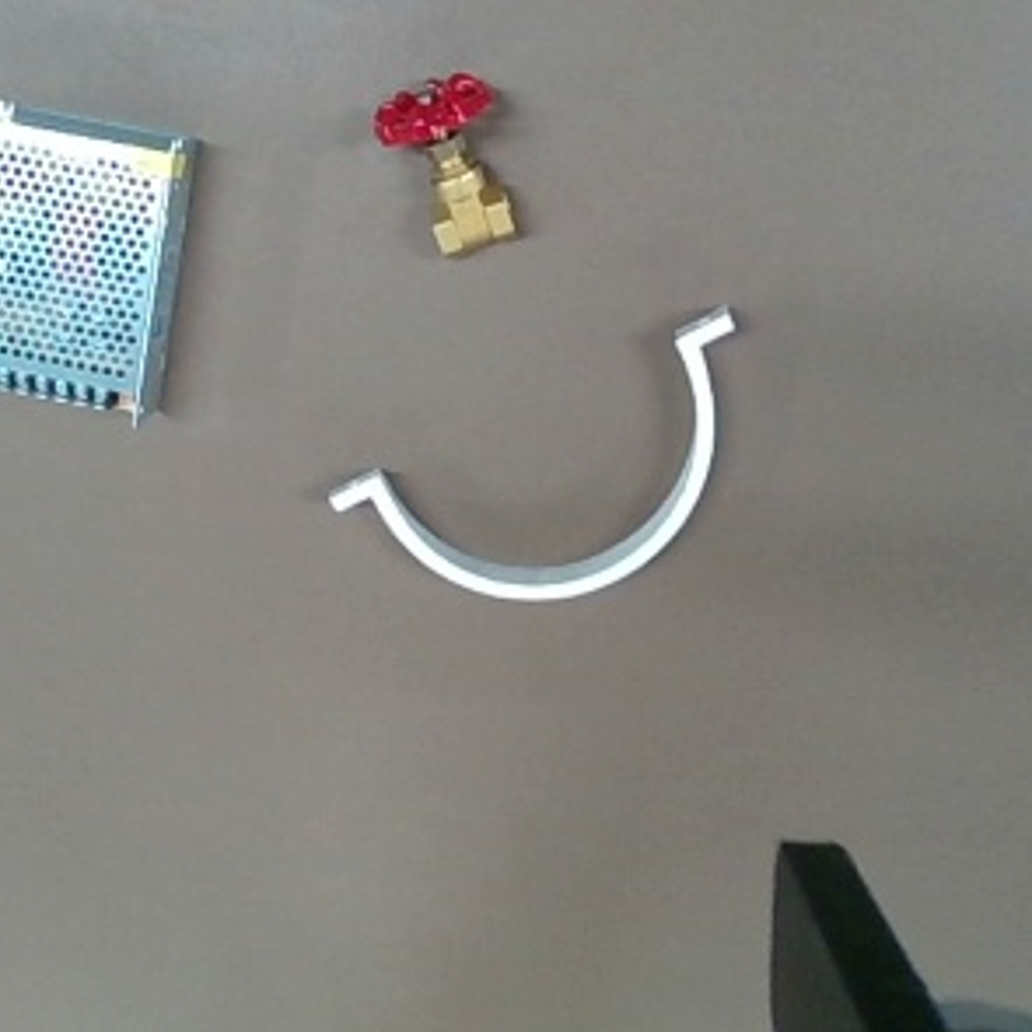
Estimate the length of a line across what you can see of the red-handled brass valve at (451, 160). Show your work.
Actual size ≈ 7.5 cm
Endpoints: (423, 82), (482, 247)
Size in the image = √((482 − 423)² + (247 − 82)²) = 175 px
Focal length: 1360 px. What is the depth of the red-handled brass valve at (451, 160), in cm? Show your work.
Depth = focal length × actual size / size in the image = 1360 × 7.5 / 175 = 58.3 cm
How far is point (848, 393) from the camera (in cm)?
61.6
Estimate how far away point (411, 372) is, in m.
0.632
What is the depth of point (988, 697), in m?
0.639
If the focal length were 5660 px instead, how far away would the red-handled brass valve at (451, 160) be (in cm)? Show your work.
Depth = focal length × actual size / size in the image = 5660 × 7.5 / 175 = 242.6 cm
